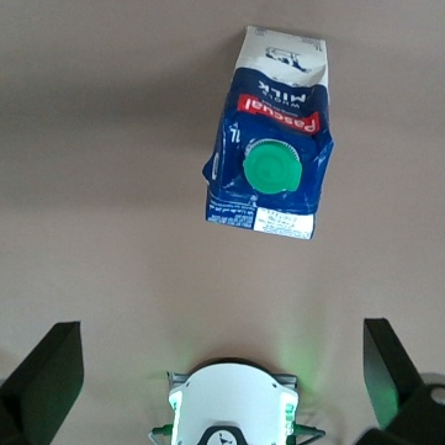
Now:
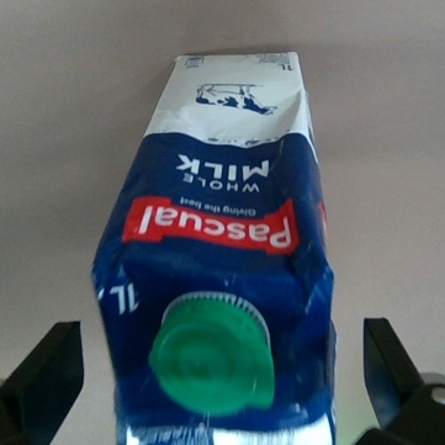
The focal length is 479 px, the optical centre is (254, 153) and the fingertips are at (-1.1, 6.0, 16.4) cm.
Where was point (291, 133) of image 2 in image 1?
[319, 84]
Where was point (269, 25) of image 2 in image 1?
[312, 19]
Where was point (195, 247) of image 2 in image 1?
[270, 120]
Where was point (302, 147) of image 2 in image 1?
[324, 92]
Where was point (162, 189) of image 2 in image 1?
[252, 93]
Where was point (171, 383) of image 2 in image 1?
[251, 176]
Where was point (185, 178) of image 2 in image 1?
[263, 92]
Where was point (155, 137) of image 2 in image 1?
[244, 69]
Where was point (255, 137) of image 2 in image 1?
[298, 82]
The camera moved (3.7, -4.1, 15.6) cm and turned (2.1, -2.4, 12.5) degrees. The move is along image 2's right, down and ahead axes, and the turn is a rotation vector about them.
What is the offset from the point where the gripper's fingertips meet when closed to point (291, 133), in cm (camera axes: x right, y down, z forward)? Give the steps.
Same point in image 1: (319, 84)
Lens distortion: small
Corrected for the turn = (319, 84) rotated by (-2.1, 2.4, -12.5) degrees = (324, 87)
Shift in y = 87 - 133 = -46 px
Pixels from centre = 87 - 153 = -66 px
Depth = (focal length * move down - pixels from centre * move ahead) / shift = (479 * (-4.1) - (-66) * 15.6) / (-46) = (-1963.9 - (-1029.6)) / (-46) = -934.3 / (-46) = 20.3 cm
Right of the camera = (x - centre x) * depth / focal length = (291 - 254) * 20.3 / 479 = 1.6 cm
Down from the camera = (y - centre y) * depth / focal length = (133 - 153) * 20.3 / 479 = -0.8 cm
From the fingertips = (right, down, depth) - fingertips = (1.6, -0.8, 20.3) - (-1.1, 6.0, 16.4) = (2.7, -6.8, 3.9) cm
Between the fingers? no
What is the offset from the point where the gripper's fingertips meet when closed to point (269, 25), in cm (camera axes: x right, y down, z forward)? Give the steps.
Same point in image 1: (312, 19)
Lens distortion: small
Corrected for the turn = (312, 19) rotated by (-2.1, 2.4, -12.5) degrees = (303, 26)
Shift in x = 303 - 269 = 34 px
Pixels from centre = 303 - 254 = 49 px
Depth = (focal length * move right - pixels from centre * move ahead) / shift = (479 * 3.7 - 49 * 15.6) / 34 = (1772.3 - 764.4) / 34 = 1007.9 / 34 = 29.6 cm
Right of the camera = (x - centre x) * depth / focal length = (269 - 254) * 29.6 / 479 = 0.9 cm
Down from the camera = (y - centre y) * depth / focal length = (25 - 153) * 29.6 / 479 = -7.9 cm
From the fingertips = (right, down, depth) - fingertips = (0.9, -7.9, 29.6) - (-1.1, 6.0, 16.4) = (2.0, -13.9, 13.2) cm
Between the fingers? no
